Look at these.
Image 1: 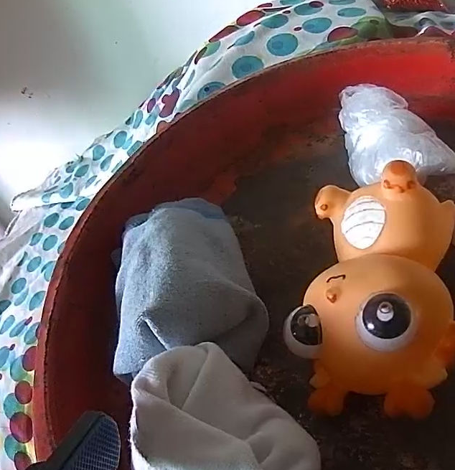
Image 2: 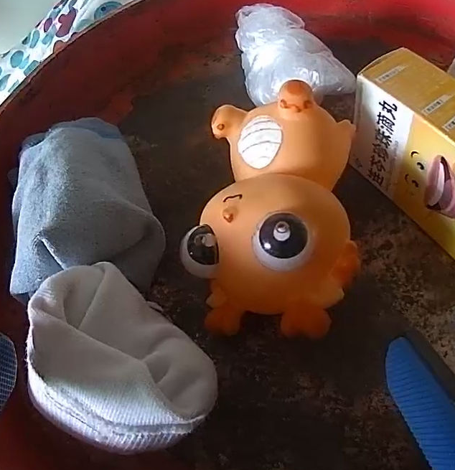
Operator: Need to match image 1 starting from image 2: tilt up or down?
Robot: up
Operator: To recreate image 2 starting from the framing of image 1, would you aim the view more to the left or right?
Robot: right
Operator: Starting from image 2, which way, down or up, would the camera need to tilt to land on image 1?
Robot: up
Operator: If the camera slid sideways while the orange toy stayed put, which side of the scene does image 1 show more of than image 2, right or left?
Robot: left
